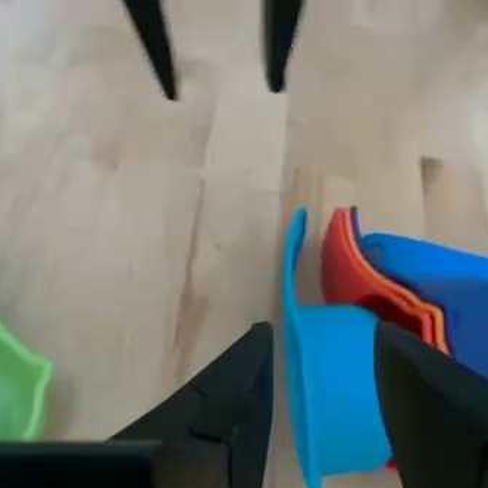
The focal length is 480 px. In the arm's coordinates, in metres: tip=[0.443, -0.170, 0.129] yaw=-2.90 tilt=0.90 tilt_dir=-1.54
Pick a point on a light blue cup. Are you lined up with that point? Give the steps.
Light blue cup: pixel (332, 390)
Going straight down, the gripper lands at: (236, 446)
Error right in the picture ~ 0.024 m
Error up in the picture ~ 0.009 m
Picture right, in the arm's axes = (cos(yaw), sin(yaw)) = (cos(-2.90), sin(-2.90)) = (-0.971, -0.239)
Picture up, in the arm's axes = (-sin(yaw), cos(yaw)) = (0.239, -0.971)
Move = error right * picture right + error up * picture up = 0.024 * (-0.971, -0.239) + 0.009 * (0.239, -0.971) = (-0.021, -0.014) m
New position = tip + move = (0.443, -0.170) + (-0.021, -0.014) = (0.422, -0.184) m
Length of the move = sqrt((-0.021)**2 + (-0.014)**2) = 0.025 m
Lined up (within 0.02 m)? 0.025 >= 0.02, so no
